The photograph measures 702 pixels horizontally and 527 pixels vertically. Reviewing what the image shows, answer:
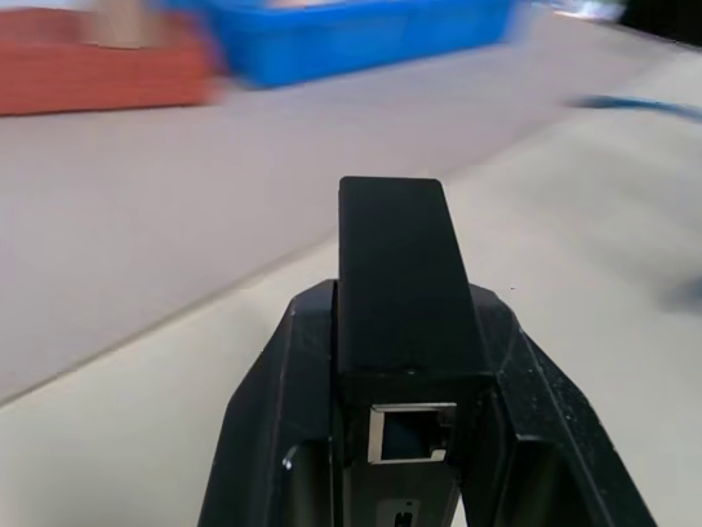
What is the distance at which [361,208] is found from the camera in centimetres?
7.8

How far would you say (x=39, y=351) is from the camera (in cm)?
18.4

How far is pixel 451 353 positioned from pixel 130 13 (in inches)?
13.20

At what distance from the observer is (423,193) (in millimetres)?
85

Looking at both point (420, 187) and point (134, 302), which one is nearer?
point (420, 187)

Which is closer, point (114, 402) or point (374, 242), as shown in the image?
point (374, 242)

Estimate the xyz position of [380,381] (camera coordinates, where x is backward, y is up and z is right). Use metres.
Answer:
(-0.060, -0.014, 0.003)

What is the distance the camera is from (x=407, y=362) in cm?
6.1

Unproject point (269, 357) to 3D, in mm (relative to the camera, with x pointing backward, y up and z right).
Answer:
(-71, -13, -12)

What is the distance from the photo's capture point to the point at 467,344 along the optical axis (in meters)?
0.06

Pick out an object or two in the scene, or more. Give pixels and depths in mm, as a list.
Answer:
- small black plastic box [396,282]: 70 mm

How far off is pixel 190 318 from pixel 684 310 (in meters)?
0.22

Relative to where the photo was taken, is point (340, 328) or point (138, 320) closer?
point (340, 328)

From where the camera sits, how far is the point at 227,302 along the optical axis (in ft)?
0.70

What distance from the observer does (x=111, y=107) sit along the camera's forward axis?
1.093 feet

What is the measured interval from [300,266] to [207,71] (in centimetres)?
18.5

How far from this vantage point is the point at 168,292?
0.21 m

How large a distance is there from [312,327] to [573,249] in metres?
0.22
